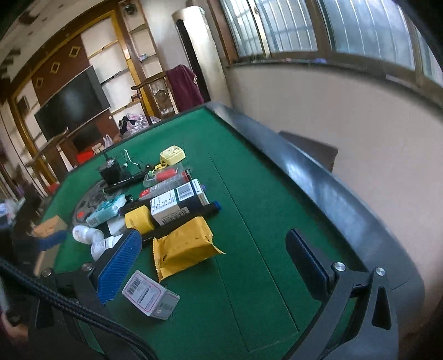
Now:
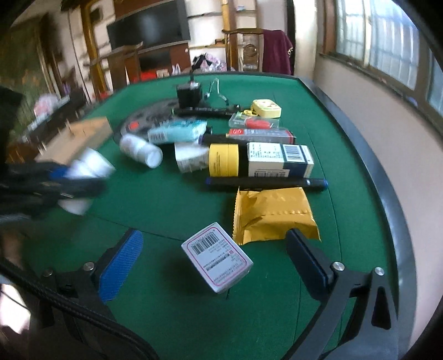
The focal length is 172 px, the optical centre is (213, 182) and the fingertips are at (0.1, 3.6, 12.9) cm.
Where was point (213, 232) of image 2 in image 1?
[137, 277]
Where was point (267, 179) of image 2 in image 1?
[173, 221]
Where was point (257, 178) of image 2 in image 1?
[165, 225]
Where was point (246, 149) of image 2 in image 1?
[150, 206]
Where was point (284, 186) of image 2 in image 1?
[185, 221]
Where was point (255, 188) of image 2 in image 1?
[167, 232]
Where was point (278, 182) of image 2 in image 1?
[181, 220]
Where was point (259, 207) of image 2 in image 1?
[166, 247]
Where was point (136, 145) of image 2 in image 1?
[82, 232]
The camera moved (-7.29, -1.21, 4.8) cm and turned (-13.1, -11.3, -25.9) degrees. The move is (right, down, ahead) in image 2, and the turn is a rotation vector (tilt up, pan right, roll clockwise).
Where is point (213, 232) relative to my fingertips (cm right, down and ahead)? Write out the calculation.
Match in image 1: (137, 277)
Lens distortion: too large to triangulate
Depth ≈ 11.9 cm
Right of the camera ≈ 0.1 cm
Down from the camera ≈ 3.6 cm
Offset = (right, down, depth) - fingertips = (0.1, 3.6, 11.9) - (0.1, 3.6, 12.9) = (0.0, 0.0, -1.0) cm
Is that point where the fingertips would close? yes
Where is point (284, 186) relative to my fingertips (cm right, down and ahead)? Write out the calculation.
Match in image 1: (185, 221)
Lens distortion: too large to triangulate
Depth ≈ 17.1 cm
Right of the camera ≈ 7.6 cm
Down from the camera ≈ 0.4 cm
Offset = (right, down, depth) - fingertips = (7.6, 0.4, 17.1) - (0.1, 3.6, 12.9) = (7.5, -3.2, 4.2) cm
Is that point where the fingertips would close? no
